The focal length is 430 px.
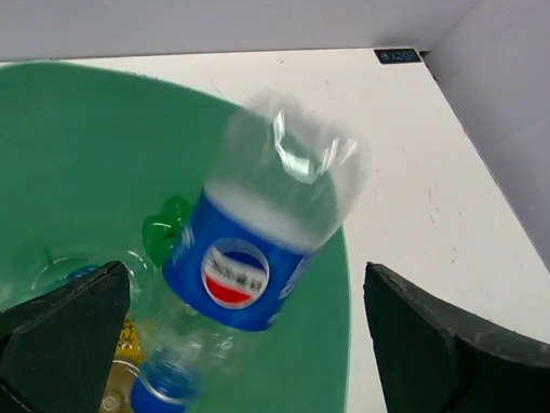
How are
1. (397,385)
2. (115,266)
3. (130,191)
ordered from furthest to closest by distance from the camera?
(130,191) > (115,266) > (397,385)

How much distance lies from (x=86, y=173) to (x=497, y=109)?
0.747 m

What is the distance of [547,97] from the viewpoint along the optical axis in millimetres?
718

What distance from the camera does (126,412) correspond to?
13.58 inches

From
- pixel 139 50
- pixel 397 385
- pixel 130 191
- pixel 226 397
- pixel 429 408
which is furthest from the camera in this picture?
pixel 139 50

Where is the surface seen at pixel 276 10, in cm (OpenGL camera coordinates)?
(0.1, 26.9, -59.2)

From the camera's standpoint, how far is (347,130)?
0.660m

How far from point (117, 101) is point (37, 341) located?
0.182 m

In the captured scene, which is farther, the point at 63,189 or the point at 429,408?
the point at 63,189

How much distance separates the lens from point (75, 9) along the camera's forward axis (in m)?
0.460

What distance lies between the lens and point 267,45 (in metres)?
0.651

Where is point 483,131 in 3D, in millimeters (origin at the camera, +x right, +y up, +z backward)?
(393, 141, -817)

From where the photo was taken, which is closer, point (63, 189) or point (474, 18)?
point (63, 189)

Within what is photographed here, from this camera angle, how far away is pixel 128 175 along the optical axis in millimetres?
304

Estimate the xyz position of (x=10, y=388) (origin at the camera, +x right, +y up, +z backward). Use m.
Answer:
(-0.051, -0.035, -0.077)

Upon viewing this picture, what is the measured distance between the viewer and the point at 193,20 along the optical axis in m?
0.545

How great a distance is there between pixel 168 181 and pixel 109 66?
30.3 centimetres

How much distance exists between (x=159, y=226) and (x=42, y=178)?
0.086 metres

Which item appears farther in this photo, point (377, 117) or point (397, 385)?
point (377, 117)

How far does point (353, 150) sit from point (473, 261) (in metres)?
0.249

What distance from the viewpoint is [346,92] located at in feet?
2.283

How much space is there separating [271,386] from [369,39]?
643 mm

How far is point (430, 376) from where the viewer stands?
91mm
